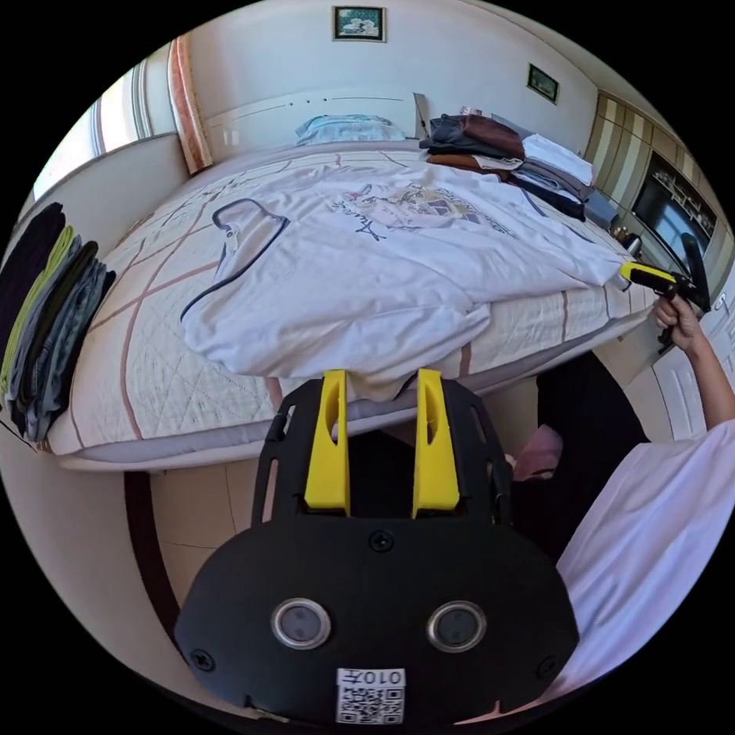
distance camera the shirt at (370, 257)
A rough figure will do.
Approx. 19 cm

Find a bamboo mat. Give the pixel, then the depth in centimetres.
This photo doesn't show any bamboo mat.

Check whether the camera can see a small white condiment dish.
No

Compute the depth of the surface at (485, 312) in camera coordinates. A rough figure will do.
Approx. 18 cm

